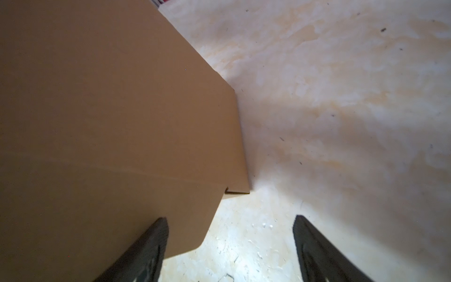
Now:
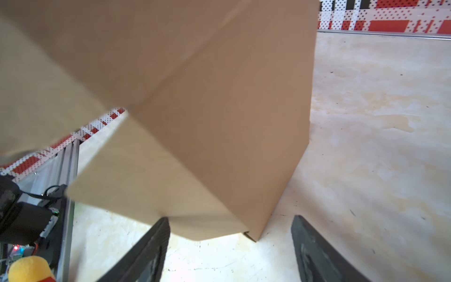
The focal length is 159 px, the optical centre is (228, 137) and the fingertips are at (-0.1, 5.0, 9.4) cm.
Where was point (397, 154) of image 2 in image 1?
[309, 66]
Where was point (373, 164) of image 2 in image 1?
[291, 86]
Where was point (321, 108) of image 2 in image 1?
[244, 54]
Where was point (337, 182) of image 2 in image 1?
[267, 118]
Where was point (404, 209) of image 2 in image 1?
[319, 115]
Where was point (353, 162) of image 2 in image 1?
[276, 93]
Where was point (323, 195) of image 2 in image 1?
[259, 135]
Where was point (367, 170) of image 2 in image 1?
[288, 95]
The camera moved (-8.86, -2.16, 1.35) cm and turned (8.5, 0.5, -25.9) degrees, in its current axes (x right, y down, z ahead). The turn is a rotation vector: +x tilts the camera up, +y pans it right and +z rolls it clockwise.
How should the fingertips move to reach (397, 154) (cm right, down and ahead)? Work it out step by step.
In image 1: (309, 66)
Lens distortion: small
With the camera's turn undone = (309, 66) rotated by (-8.5, -0.5, 25.9) degrees = (321, 132)
Disparity in x = 321 - 397 = -76 px
Pixels from centre = 321 - 228 = 93 px
Depth = (focal length * move right - pixels from centre * move ahead) / disparity = (159 * (-8.86) - 93 * 1.35) / (-76) = (-1408.74 - 125.55) / (-76) = -1534.29 / (-76) = 20.2 cm
Right of the camera ~ 21.7 cm
Down from the camera ~ 2.0 cm
Offset = (right, down, depth) - fingertips = (21.7, 2.0, 20.2) - (-0.1, 5.0, 9.4) = (21.8, -3.0, 10.8) cm
Between the fingers? no
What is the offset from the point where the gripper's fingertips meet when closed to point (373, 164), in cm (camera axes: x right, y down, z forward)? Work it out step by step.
In image 1: (291, 86)
Lens distortion: small
With the camera's turn undone = (291, 86) rotated by (-8.5, -0.5, 25.9) degrees = (298, 141)
Disparity in x = 298 - 373 = -75 px
Pixels from centre = 298 - 228 = 70 px
Depth = (focal length * move right - pixels from centre * move ahead) / disparity = (159 * (-8.86) - 70 * 1.35) / (-75) = (-1408.74 - 94.5) / (-75) = -1503.24 / (-75) = 20.0 cm
Right of the camera ~ 18.4 cm
Down from the camera ~ 3.2 cm
Offset = (right, down, depth) - fingertips = (18.4, 3.2, 20.0) - (-0.1, 5.0, 9.4) = (18.5, -1.8, 10.6) cm
Between the fingers? no
